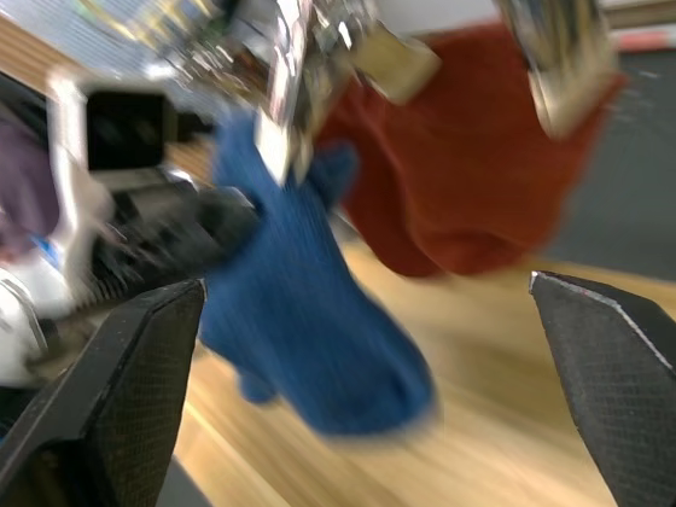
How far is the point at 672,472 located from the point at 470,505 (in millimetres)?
276

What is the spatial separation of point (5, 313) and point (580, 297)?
262mm

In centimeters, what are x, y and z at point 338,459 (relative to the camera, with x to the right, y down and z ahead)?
(0.0, 16.6, 38.1)

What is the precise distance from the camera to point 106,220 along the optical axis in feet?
0.645

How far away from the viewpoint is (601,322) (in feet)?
0.264

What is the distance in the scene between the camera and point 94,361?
68 mm

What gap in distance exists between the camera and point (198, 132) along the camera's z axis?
226 millimetres

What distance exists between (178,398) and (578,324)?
7.7cm

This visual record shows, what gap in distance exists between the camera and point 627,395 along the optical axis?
0.241 ft

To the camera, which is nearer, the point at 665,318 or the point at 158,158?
the point at 665,318

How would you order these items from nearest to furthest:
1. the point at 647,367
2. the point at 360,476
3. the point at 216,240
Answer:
1. the point at 647,367
2. the point at 216,240
3. the point at 360,476

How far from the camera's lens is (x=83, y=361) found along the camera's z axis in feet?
0.225

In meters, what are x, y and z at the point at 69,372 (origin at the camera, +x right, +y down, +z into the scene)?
(-0.039, 0.017, 0.067)

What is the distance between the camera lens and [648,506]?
2.71 inches

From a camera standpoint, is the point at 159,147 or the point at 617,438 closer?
the point at 617,438

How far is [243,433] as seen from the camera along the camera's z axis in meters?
0.461

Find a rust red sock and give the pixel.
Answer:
(462, 181)
